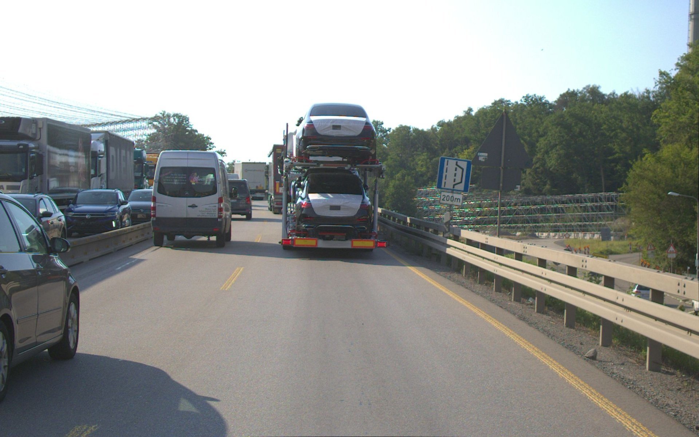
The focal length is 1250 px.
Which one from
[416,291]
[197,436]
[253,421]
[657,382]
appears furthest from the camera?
[416,291]

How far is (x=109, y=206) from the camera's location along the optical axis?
39230 millimetres

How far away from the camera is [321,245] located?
29.5m

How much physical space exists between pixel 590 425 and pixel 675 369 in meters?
3.52

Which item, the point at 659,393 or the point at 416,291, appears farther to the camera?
the point at 416,291

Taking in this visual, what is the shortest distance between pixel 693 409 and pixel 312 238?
2016 centimetres

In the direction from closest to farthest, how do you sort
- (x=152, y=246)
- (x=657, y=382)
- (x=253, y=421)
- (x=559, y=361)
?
(x=253, y=421), (x=657, y=382), (x=559, y=361), (x=152, y=246)

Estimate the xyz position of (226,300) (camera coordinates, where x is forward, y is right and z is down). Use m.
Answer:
(18.02, -1.74, 1.24)

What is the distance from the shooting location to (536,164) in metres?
23.6

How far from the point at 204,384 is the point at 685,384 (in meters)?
4.18

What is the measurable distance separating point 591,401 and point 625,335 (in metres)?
4.31

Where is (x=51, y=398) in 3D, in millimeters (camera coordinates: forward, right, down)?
(9353, -2220, 1376)

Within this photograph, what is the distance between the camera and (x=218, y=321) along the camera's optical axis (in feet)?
49.8

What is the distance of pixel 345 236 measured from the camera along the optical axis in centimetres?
3106

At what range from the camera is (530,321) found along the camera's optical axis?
51.8 ft

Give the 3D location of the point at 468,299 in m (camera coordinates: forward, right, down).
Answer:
(18.89, 1.83, 1.29)

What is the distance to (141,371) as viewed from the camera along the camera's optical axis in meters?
10.9

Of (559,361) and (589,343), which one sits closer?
(559,361)

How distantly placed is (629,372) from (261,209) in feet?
160

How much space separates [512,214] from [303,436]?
1585cm

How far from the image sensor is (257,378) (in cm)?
1062

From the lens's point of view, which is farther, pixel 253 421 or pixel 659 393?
pixel 659 393

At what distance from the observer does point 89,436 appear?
8016 millimetres
